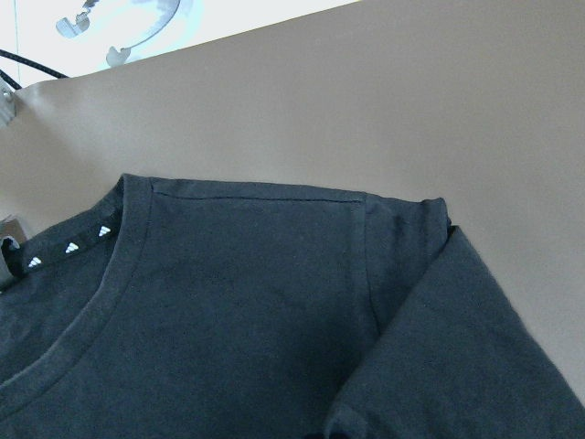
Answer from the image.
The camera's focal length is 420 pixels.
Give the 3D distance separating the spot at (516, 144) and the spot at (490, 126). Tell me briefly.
Just about 21 millimetres.
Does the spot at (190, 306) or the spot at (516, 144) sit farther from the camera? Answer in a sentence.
The more distant is the spot at (516, 144).
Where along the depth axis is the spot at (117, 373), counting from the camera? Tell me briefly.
About 218 millimetres from the camera.
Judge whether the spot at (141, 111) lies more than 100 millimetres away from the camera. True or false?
true
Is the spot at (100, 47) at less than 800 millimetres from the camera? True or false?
true
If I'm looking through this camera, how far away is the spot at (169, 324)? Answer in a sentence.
I'd estimate 229 millimetres.
